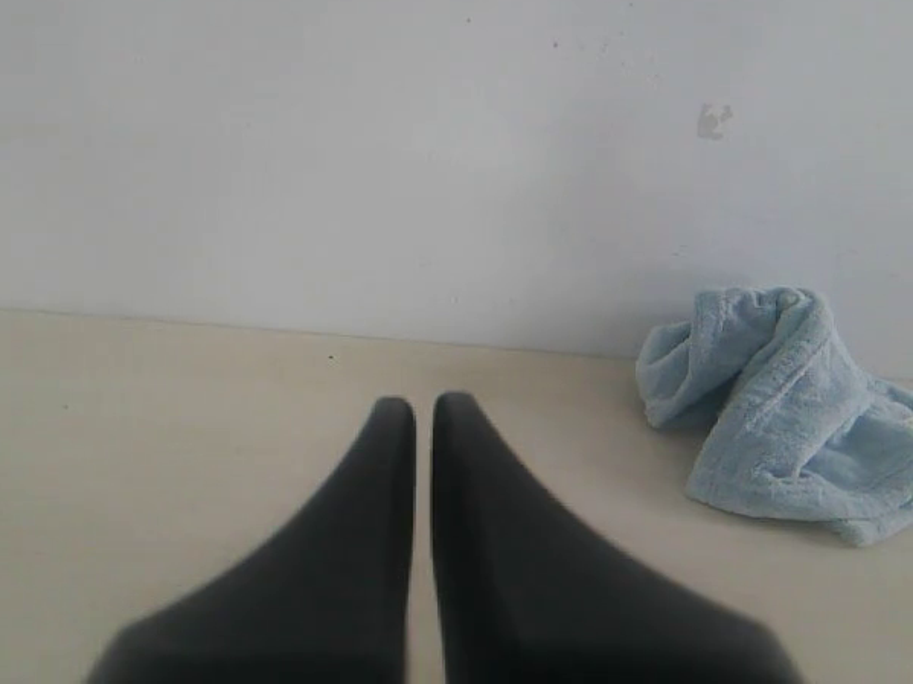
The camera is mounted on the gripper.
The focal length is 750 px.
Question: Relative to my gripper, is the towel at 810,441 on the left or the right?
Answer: Right, as far as I can tell.

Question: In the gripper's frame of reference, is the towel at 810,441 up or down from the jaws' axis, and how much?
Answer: Go 0.190 m down.

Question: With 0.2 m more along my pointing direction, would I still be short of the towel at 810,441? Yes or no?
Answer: yes

